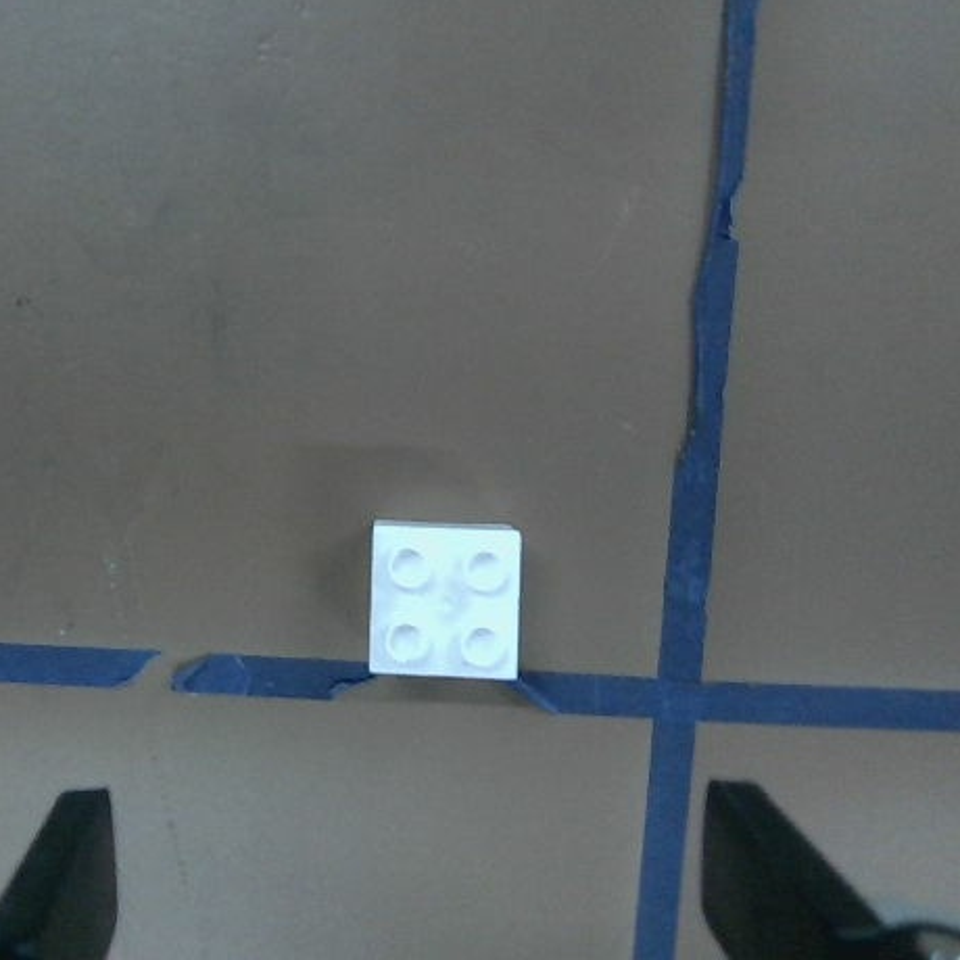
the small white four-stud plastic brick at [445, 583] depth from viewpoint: 20.6 cm
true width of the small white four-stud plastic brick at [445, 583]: 3.1 cm
